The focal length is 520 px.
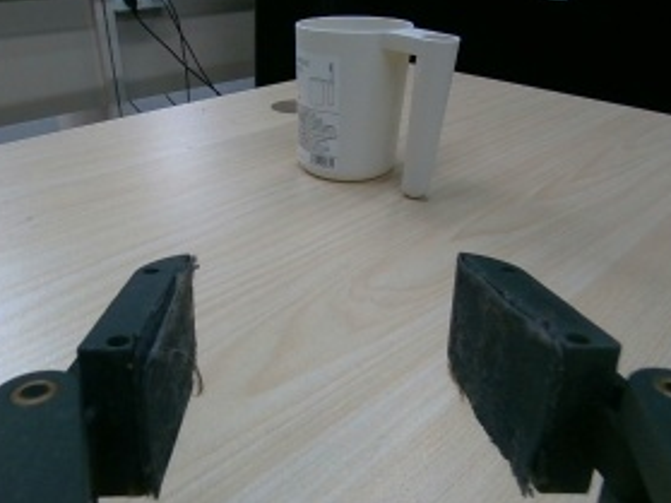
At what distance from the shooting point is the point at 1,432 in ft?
0.18

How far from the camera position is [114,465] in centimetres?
7.0

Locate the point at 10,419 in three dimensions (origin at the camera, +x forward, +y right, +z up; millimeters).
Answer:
(58, -39, -20)

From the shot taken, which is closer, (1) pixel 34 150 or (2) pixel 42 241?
(2) pixel 42 241

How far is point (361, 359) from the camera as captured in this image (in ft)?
0.71

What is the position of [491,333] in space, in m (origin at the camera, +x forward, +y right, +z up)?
(0.089, 0.025, -0.014)

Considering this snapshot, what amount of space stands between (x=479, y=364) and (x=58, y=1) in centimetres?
163.3

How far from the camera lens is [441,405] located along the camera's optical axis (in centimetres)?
19.8

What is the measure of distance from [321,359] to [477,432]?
2.53 inches

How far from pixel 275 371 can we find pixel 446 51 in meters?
0.20

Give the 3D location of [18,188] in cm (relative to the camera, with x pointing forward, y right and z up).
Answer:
(33.2, -21.4, 4.2)

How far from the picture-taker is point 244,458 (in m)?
0.17

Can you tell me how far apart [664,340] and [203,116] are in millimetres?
396

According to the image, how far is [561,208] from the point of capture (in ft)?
1.15

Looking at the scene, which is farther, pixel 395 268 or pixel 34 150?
pixel 34 150

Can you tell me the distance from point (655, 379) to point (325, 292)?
18.9 centimetres

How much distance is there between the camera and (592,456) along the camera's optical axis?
7.5cm

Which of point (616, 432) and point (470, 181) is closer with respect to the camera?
point (616, 432)

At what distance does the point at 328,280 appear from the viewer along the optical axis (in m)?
0.26

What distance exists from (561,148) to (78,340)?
39.5cm

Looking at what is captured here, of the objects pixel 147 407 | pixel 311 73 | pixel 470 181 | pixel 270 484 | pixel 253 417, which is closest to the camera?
pixel 147 407

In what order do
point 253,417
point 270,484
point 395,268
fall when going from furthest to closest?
point 395,268 > point 253,417 > point 270,484

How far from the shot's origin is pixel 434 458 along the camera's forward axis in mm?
177
